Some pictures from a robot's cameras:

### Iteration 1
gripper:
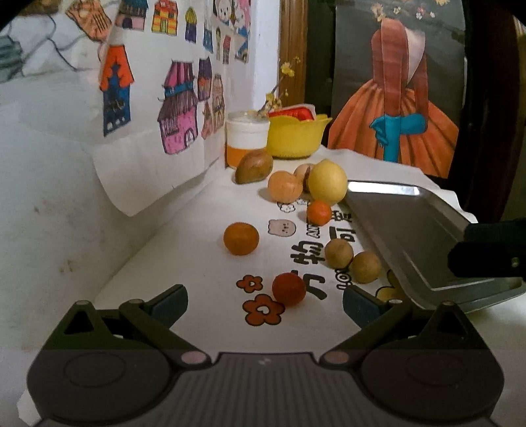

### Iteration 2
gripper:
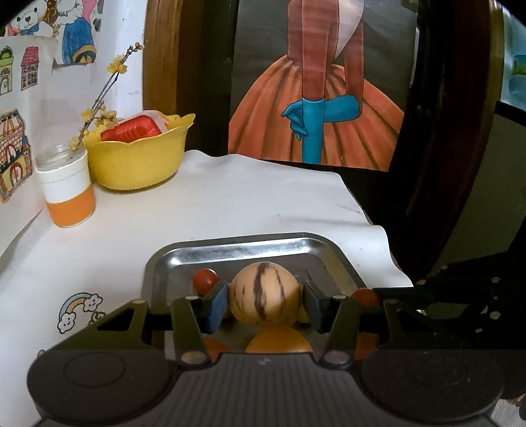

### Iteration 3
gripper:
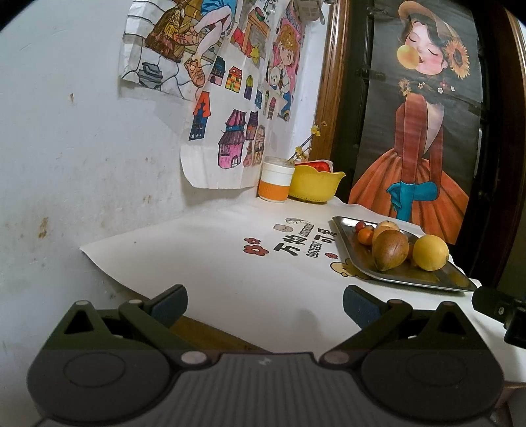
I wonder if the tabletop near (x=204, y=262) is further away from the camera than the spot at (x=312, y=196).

no

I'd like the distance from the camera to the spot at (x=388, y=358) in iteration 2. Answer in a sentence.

The distance between the lens and the spot at (x=388, y=358) in iteration 2 is 0.052 meters.

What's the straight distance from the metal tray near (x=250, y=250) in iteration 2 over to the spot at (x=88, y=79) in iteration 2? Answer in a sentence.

The actual distance between the metal tray near (x=250, y=250) in iteration 2 and the spot at (x=88, y=79) in iteration 2 is close to 0.426 meters.

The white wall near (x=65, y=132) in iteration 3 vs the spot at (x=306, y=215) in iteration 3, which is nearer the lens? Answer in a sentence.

Between the white wall near (x=65, y=132) in iteration 3 and the spot at (x=306, y=215) in iteration 3, the one that comes first in depth is the white wall near (x=65, y=132) in iteration 3.

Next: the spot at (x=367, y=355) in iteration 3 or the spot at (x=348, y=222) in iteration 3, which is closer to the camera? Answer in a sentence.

Between the spot at (x=348, y=222) in iteration 3 and the spot at (x=367, y=355) in iteration 3, the nearer to the camera turns out to be the spot at (x=367, y=355) in iteration 3.

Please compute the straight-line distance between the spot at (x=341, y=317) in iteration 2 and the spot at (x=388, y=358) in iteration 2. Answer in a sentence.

The distance of the spot at (x=341, y=317) in iteration 2 from the spot at (x=388, y=358) in iteration 2 is about 0.032 meters.

